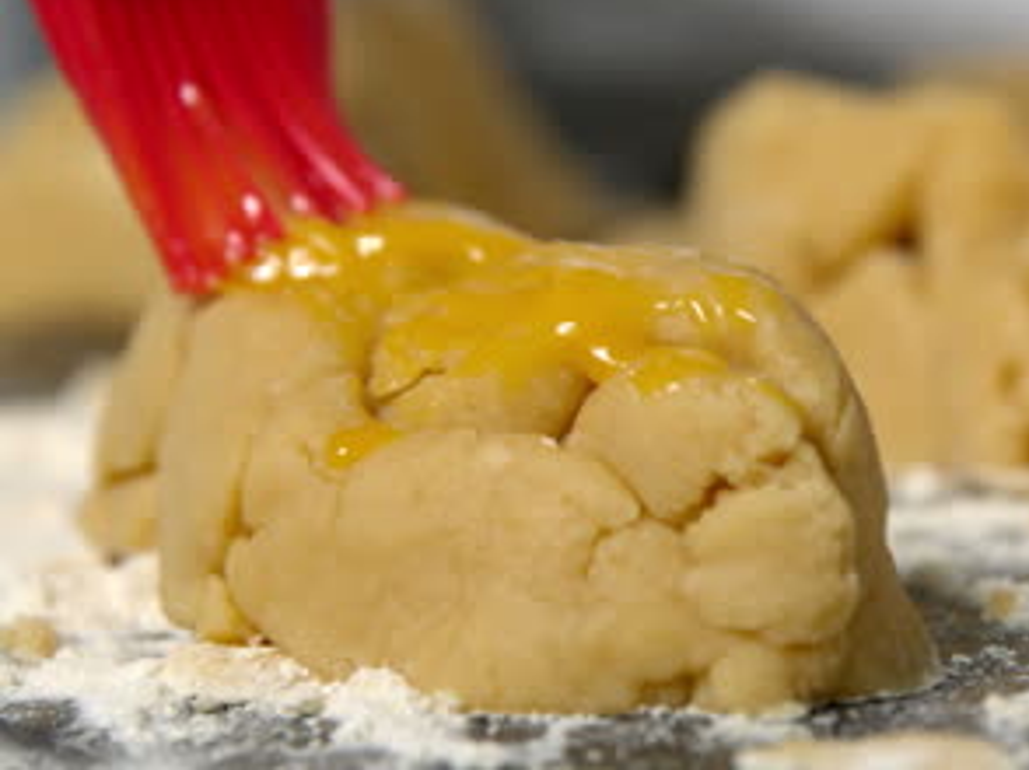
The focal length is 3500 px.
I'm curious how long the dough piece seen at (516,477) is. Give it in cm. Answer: close to 7.3cm
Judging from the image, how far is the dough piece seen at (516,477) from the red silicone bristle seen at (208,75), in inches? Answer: The distance is about 2.6in.
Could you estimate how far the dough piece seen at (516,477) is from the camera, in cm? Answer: Roughly 32.7cm.
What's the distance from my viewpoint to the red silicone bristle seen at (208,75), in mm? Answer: About 366mm.
